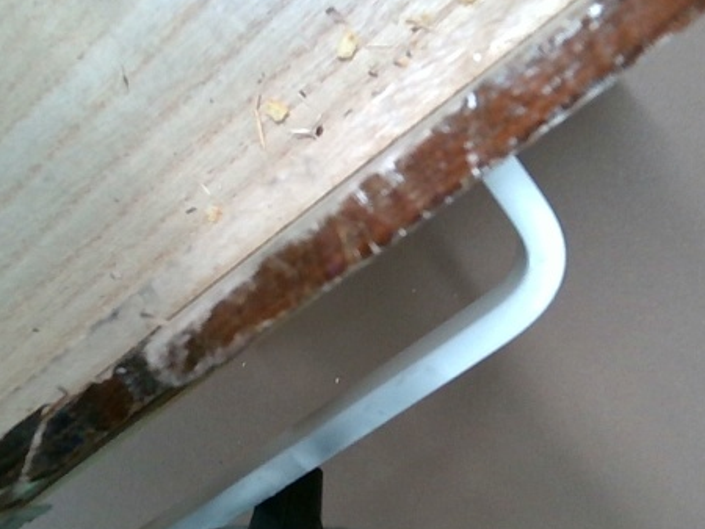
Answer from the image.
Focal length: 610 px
Input: Which of these is closer to the viewer: pixel <466, 266> or pixel <304, 180>?
Output: pixel <304, 180>
Input: Is pixel <625, 329> further back in the scene than pixel <61, 161>? Return a boolean.
Output: true
Input: Which one is closer to the lens, pixel <611, 340> or pixel <301, 202>, in this image?
Output: pixel <301, 202>
Input: please estimate depth for pixel <282, 3>
(in metres)
Output: 0.143
Input: How distant is pixel <304, 180> from pixel <282, 3> in metres?
Output: 0.042
